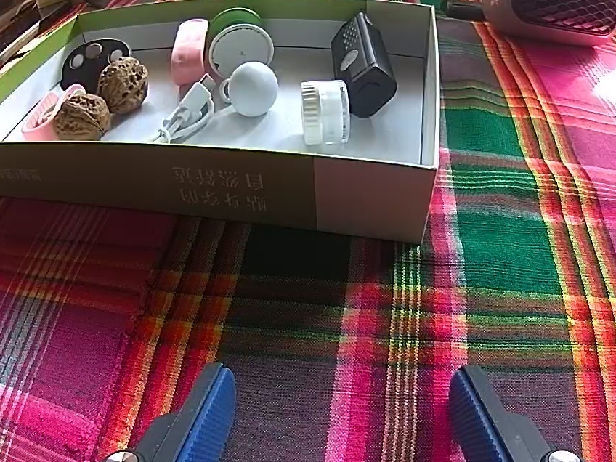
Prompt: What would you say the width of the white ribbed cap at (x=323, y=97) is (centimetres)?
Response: 1.8 centimeters

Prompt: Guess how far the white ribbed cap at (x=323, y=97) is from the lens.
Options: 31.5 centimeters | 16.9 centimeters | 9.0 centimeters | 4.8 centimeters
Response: 16.9 centimeters

